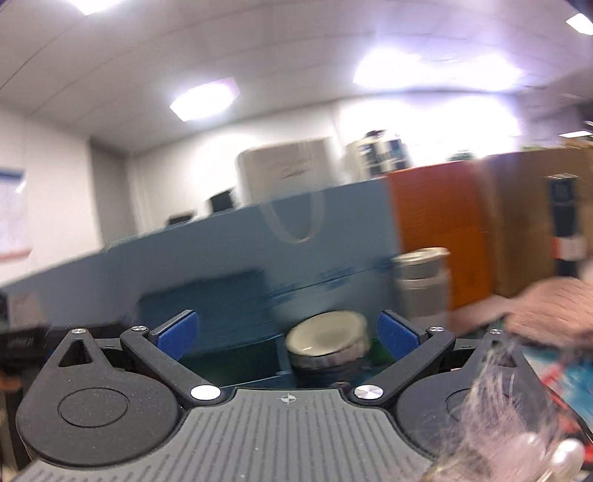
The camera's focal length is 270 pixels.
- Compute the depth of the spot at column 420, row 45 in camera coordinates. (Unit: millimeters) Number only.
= 2306
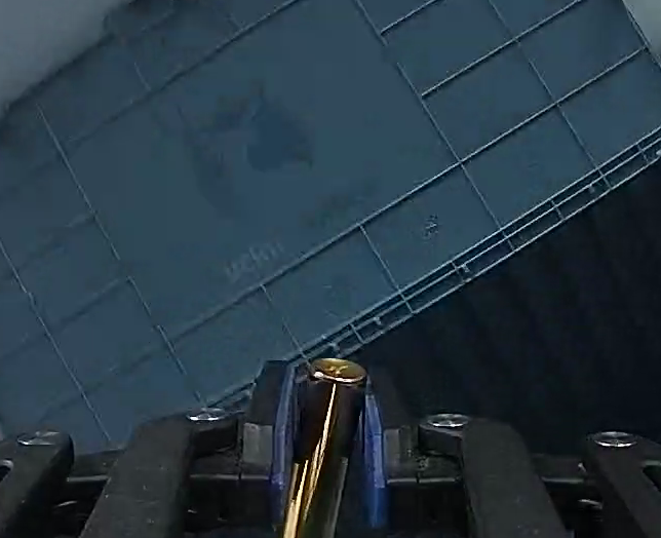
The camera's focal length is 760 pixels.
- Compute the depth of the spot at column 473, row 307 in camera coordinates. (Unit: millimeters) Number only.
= 185
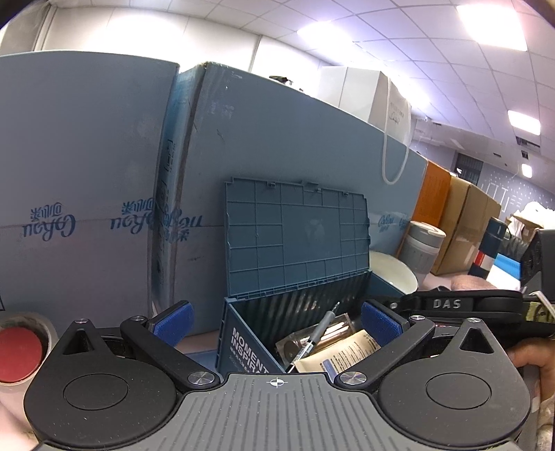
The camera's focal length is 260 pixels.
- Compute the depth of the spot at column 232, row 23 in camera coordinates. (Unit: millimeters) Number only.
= 2720
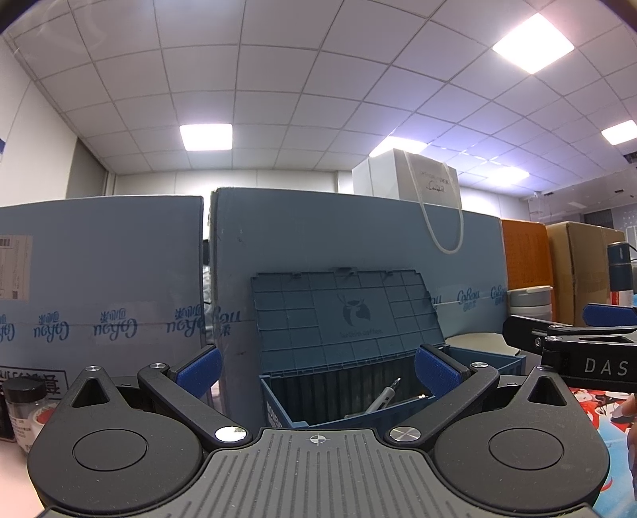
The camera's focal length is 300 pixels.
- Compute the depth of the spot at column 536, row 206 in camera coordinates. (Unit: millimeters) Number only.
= 4882
